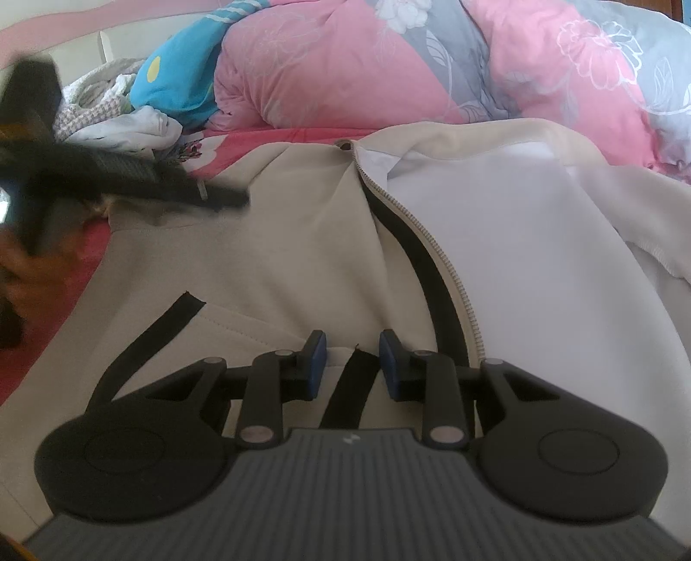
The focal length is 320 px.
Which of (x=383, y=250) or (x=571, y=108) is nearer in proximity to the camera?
(x=383, y=250)

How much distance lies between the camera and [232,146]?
0.458m

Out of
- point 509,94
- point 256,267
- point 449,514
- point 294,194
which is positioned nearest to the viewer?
point 449,514

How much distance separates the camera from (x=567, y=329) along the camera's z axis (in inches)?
5.46

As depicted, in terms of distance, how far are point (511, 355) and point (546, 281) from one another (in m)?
0.060

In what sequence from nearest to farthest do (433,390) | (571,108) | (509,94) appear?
1. (433,390)
2. (571,108)
3. (509,94)

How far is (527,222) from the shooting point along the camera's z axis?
0.695ft

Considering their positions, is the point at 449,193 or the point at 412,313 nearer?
the point at 412,313

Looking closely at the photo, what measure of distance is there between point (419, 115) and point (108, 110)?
519 millimetres

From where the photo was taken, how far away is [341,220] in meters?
0.200

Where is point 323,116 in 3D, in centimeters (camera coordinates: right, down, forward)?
(-3.9, -21.5, 42.2)

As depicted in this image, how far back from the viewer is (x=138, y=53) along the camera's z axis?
81.3 cm

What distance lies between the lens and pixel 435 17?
0.341 m

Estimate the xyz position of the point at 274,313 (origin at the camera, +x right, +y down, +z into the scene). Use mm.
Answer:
(-39, 23, 159)

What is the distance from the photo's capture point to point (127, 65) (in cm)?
69.1

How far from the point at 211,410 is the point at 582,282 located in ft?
0.636

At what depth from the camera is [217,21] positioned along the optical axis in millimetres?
404

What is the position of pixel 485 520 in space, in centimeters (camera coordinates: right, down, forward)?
(2.1, 3.9, 3.5)

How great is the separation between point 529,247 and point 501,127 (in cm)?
19.7

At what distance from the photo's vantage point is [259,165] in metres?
0.292

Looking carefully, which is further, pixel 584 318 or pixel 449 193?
pixel 449 193

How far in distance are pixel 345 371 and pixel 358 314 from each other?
3.1 cm

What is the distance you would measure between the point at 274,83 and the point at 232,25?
0.163m
